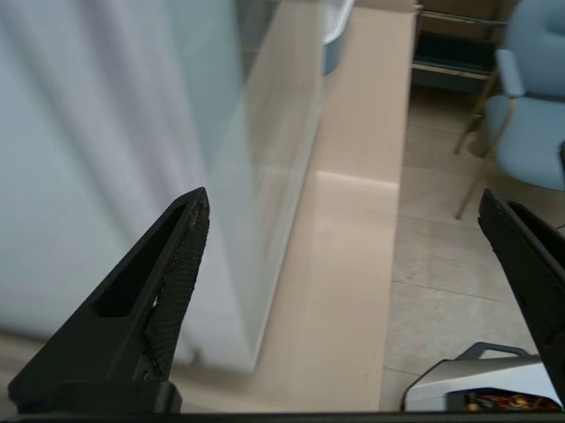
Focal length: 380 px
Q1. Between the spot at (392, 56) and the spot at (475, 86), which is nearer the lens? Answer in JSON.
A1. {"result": "spot at (392, 56)"}

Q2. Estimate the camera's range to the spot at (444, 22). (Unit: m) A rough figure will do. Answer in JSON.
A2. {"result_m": 2.1}

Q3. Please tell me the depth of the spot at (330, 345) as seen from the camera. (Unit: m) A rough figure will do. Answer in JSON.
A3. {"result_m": 0.3}

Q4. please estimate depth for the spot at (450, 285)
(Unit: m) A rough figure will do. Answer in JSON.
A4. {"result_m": 1.5}

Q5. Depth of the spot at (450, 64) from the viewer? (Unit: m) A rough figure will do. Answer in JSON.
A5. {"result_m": 2.0}

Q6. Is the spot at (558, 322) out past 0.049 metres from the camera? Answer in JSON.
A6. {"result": true}

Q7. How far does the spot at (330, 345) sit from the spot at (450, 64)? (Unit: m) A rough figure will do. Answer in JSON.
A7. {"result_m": 2.1}

